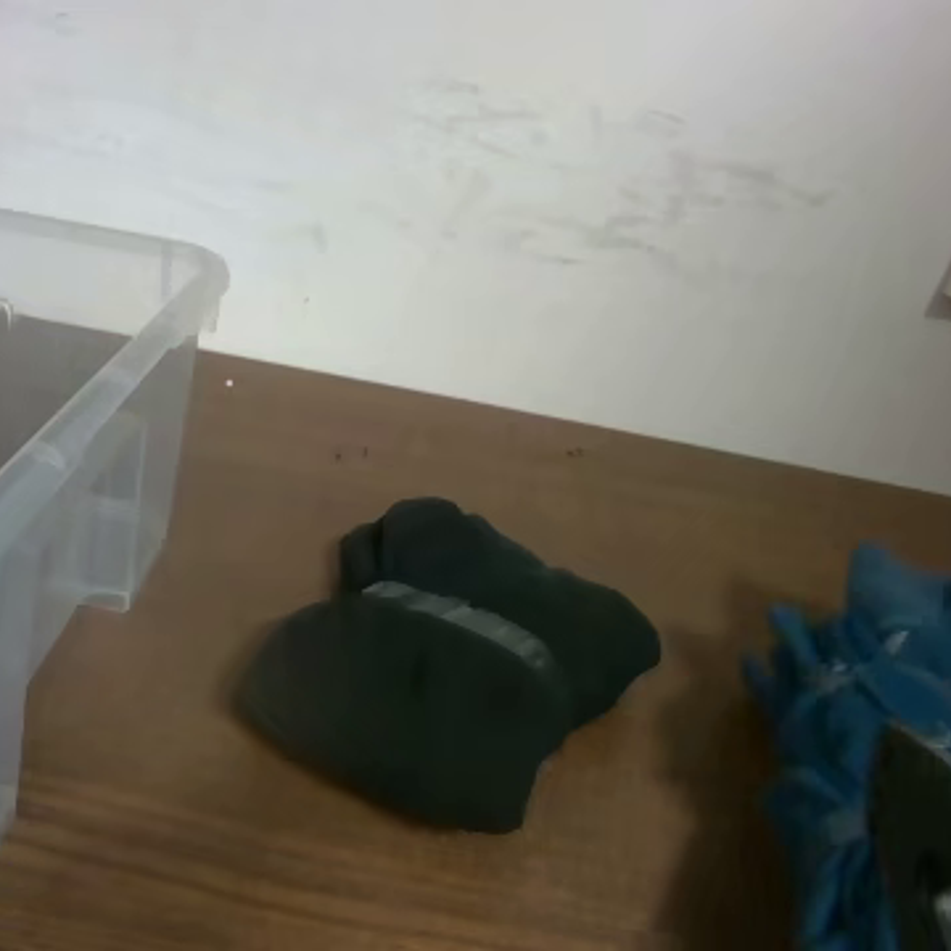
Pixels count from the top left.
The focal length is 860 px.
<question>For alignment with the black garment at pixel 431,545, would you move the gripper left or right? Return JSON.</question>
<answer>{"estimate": "right"}</answer>
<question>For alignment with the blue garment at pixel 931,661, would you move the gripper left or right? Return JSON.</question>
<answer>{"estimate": "right"}</answer>
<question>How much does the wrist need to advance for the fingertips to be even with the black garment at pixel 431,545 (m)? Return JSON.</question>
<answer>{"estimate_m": 0.267}</answer>
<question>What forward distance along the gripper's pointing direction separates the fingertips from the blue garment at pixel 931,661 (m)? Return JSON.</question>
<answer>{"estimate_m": 0.212}</answer>
